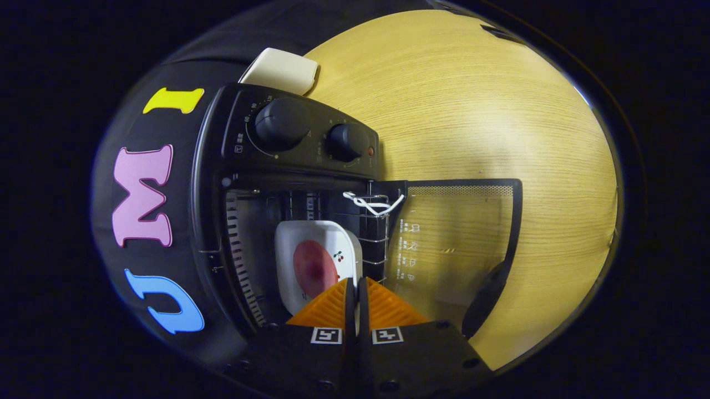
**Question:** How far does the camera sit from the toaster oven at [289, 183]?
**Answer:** 0.124 m.

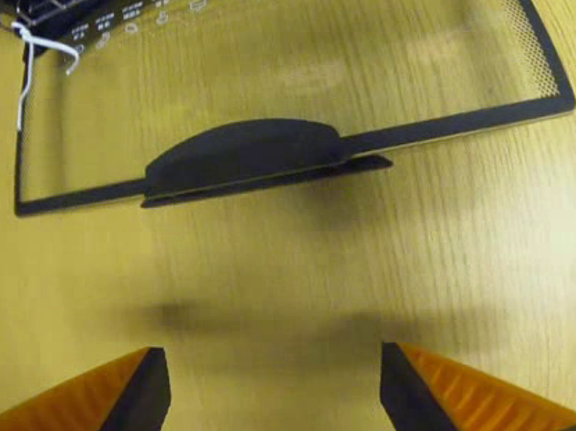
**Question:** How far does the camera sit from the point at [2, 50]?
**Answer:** 0.280 m.

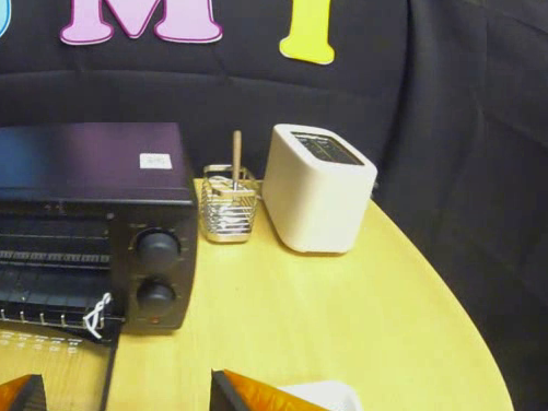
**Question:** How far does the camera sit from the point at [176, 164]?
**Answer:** 0.348 m.

